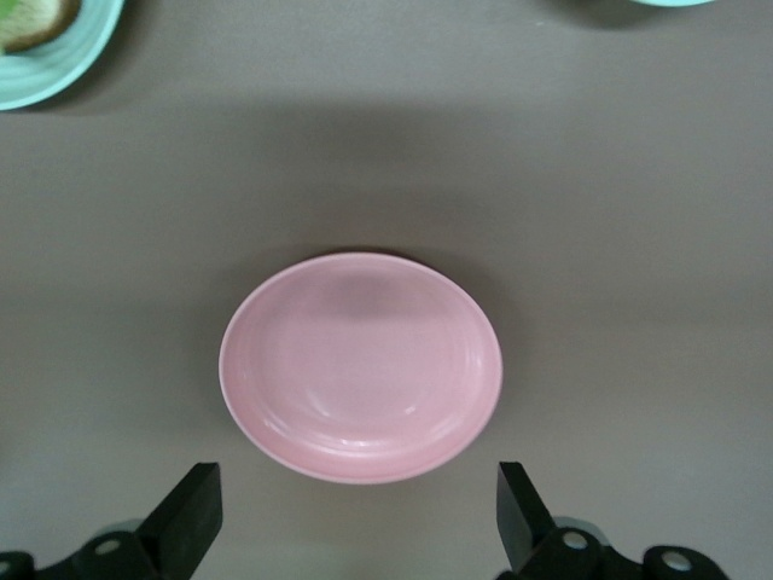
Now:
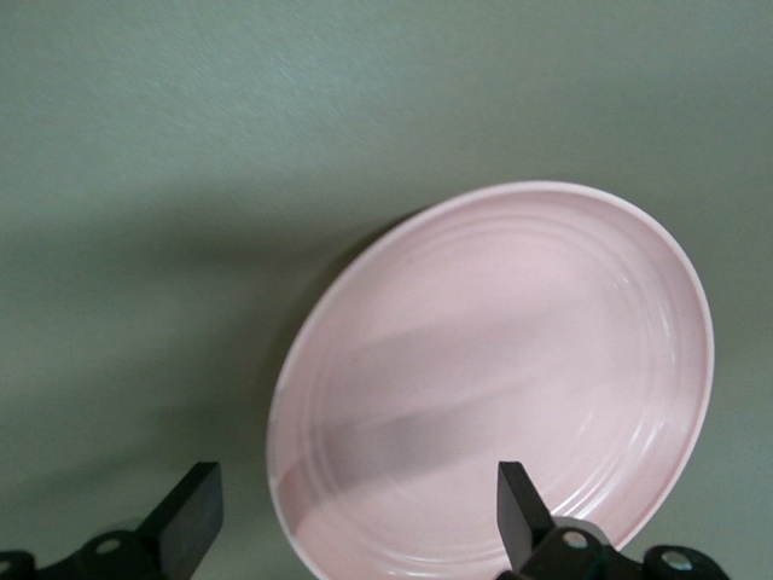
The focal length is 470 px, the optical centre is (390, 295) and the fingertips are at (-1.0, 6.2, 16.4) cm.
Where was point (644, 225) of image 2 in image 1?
[465, 300]
